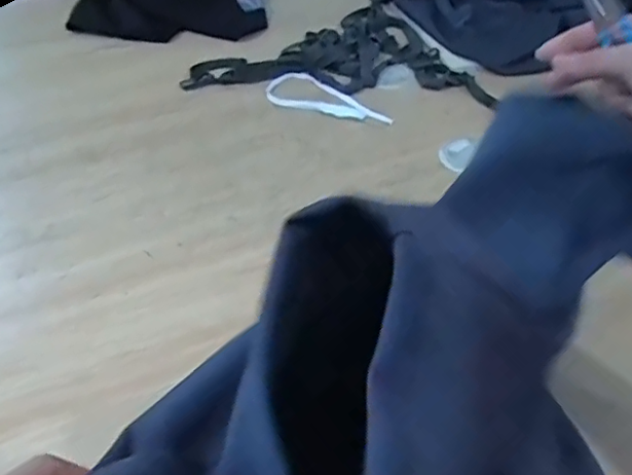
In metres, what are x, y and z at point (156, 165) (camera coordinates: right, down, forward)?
(-0.178, -0.081, 0.688)

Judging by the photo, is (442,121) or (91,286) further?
(442,121)

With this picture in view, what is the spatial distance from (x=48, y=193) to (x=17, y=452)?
0.297m

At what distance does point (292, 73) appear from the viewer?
80.7 centimetres

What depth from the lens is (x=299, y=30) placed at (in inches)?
35.04

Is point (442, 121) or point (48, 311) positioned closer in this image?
point (48, 311)

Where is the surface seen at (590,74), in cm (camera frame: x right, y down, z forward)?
(16.9, -10.0, 37.5)

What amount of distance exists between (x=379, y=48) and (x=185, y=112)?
0.285 m

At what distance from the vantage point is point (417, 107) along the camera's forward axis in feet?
2.459

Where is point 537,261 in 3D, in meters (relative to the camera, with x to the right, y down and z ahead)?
(0.111, 0.012, 0.306)

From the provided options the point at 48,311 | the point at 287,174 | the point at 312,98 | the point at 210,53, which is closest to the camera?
the point at 48,311

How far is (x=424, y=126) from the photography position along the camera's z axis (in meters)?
0.720

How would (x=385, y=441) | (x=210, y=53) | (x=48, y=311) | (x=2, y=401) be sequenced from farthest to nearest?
(x=210, y=53) → (x=48, y=311) → (x=2, y=401) → (x=385, y=441)

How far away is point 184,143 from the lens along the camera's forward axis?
71.4cm

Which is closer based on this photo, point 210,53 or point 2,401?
point 2,401

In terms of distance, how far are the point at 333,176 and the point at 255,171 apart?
8.7cm

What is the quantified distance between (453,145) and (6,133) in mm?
515

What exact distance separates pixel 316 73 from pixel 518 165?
510 millimetres

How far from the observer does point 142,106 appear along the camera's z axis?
76.5 centimetres

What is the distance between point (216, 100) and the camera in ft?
2.535

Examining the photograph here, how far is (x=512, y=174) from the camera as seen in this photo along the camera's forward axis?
33.7cm

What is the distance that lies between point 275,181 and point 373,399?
0.505 metres

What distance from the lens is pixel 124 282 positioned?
55.6 cm
